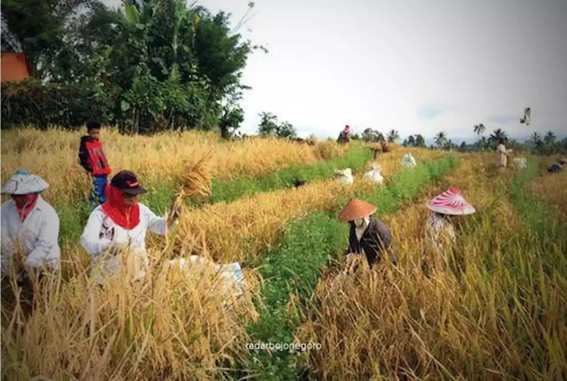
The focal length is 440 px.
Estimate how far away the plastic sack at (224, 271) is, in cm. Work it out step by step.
Edge pixels: (173, 258), (244, 294)
Physical span ≈ 38.0 cm
Span in pixels = √((244 − 173)² + (294 − 258)²) = 80 px
Distance = focal length × physical span / span in pixels = 440 × 38.0 / 80 = 209.0 cm
